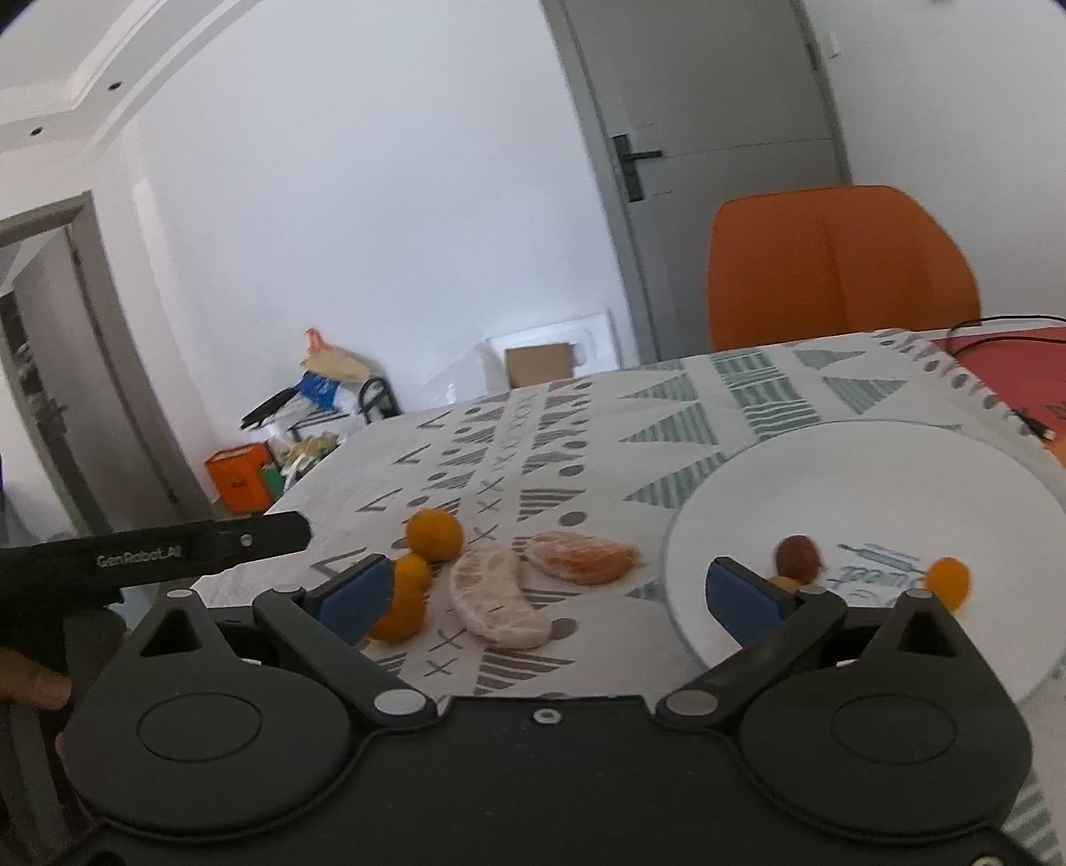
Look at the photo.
the small orange fruit seen at (434, 533) how wide
Roughly is fine. Don't use digits.
four centimetres
How far from the camera would you say the small orange fruit seen at (434, 533) is? Roughly is fine. Don't use digits.
thirty-one centimetres
distance camera the white plate
Roughly is fine. Don't use digits.
twenty-three centimetres
